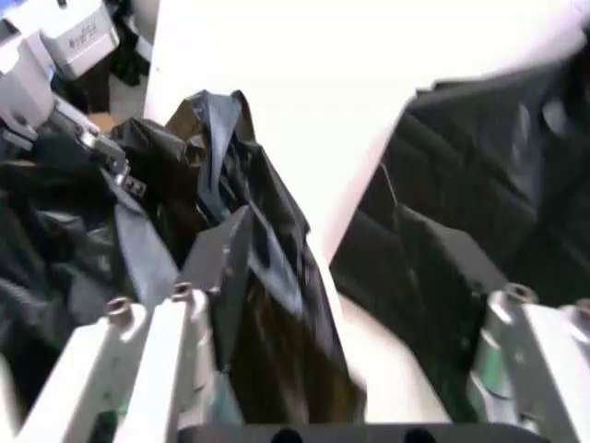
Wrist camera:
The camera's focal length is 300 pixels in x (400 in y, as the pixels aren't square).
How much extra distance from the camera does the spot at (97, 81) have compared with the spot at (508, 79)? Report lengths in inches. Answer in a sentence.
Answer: The difference in camera distance, the spot at (97, 81) minus the spot at (508, 79), is 17.5 inches.
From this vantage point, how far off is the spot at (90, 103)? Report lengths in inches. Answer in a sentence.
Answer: The distance between the camera and the spot at (90, 103) comes out to 30.3 inches.
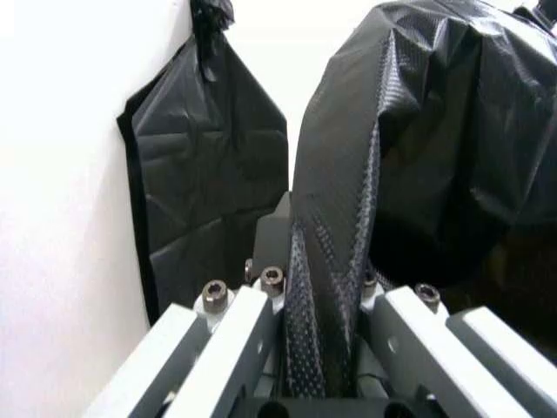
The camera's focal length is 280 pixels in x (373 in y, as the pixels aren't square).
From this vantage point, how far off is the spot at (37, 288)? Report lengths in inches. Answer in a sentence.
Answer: The distance between the camera and the spot at (37, 288) comes out to 13.3 inches.
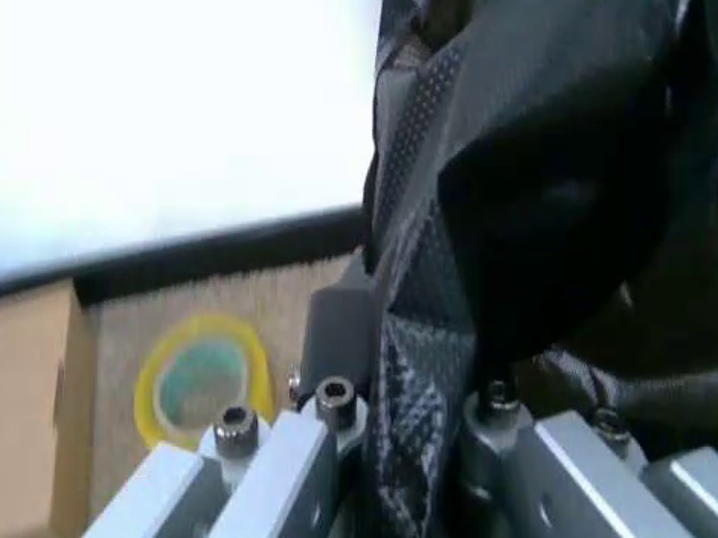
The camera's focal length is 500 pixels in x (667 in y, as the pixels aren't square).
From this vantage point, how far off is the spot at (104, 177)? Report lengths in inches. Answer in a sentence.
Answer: The distance between the camera and the spot at (104, 177) comes out to 18.0 inches.
